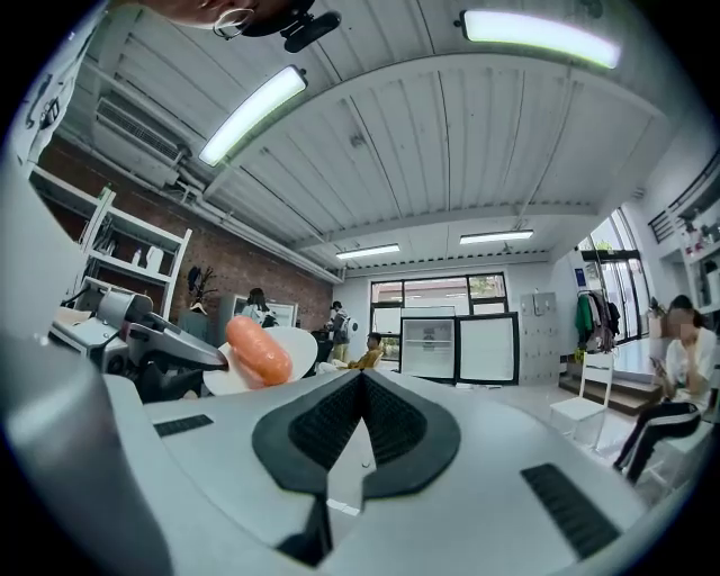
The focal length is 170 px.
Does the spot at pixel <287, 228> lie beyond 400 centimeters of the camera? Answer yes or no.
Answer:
No.
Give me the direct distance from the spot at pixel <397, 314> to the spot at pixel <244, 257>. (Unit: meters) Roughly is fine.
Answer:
3.79
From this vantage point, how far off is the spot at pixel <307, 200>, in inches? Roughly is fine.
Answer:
91
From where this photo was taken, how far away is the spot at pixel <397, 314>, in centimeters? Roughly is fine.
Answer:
450
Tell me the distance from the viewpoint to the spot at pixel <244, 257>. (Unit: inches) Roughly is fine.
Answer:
104
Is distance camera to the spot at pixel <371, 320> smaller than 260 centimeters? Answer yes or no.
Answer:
No.
